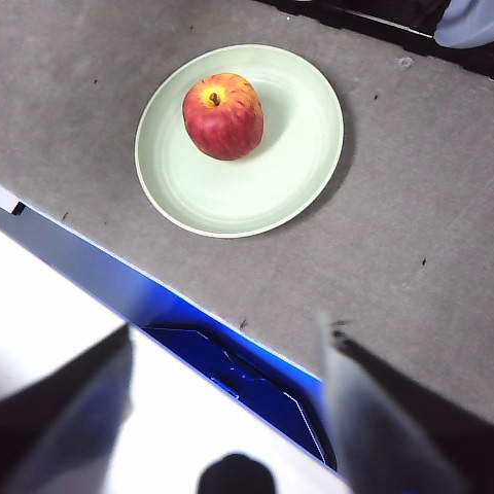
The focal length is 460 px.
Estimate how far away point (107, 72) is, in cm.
52.0
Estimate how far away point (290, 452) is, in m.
0.374
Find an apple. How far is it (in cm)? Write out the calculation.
Pixel: (224, 115)
Opposite edges: (204, 78), (243, 155)
Size in the image = √((243 − 204)² + (155 − 78)²) = 86 px
Real size ≈ 7.5 cm
Distance = focal length × real size ÷ size in the image = 460 × 7.5 ÷ 86 = 40.1 cm
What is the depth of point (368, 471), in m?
0.098
